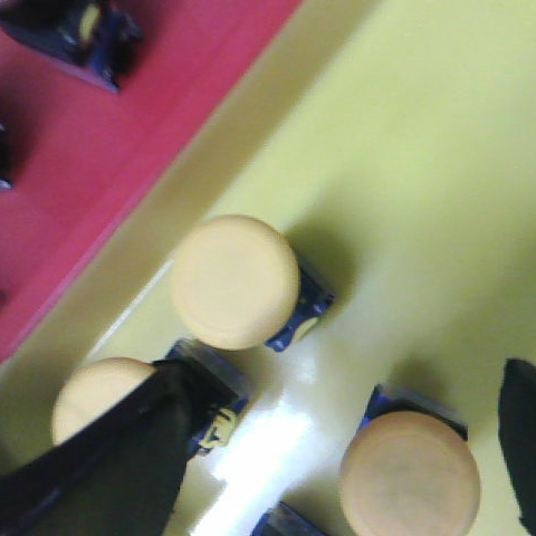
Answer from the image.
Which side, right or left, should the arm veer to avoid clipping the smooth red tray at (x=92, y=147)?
right

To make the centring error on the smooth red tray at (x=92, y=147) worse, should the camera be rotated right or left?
right

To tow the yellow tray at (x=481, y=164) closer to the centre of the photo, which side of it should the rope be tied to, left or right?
left

